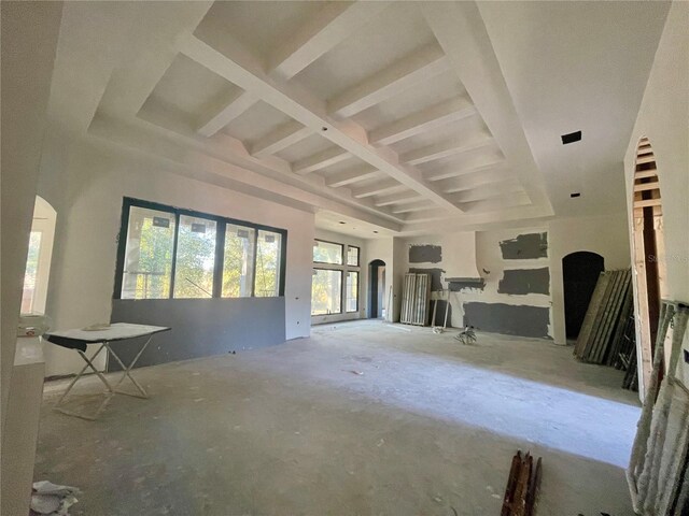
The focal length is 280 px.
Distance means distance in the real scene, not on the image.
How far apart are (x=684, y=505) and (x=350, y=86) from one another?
379 cm

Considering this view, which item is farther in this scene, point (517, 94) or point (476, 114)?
point (476, 114)

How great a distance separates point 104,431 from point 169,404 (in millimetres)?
551

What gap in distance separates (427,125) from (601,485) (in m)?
3.54

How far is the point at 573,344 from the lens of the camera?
6484 millimetres

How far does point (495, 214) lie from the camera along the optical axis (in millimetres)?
6996

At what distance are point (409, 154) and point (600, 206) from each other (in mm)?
4099

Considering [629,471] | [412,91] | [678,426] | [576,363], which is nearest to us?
[678,426]

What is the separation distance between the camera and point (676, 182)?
1.60 metres

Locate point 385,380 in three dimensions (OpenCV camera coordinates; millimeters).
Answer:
(540, 1592, 3672)

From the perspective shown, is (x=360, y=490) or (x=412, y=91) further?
(x=412, y=91)

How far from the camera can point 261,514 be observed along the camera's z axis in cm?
151

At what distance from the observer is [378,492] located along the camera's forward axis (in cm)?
169

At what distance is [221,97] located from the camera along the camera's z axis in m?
3.28

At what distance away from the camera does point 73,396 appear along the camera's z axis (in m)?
2.92

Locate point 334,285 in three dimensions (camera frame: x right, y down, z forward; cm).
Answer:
(-35, 93, 957)

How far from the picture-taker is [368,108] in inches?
134

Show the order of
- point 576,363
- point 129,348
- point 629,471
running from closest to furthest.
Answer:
point 629,471 < point 129,348 < point 576,363

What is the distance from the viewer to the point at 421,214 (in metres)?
8.15

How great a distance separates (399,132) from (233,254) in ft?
11.7

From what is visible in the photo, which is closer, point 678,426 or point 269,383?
point 678,426

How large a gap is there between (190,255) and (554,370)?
20.0 ft

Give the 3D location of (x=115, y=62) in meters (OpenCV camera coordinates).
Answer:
(-1.91, -1.63, 2.35)
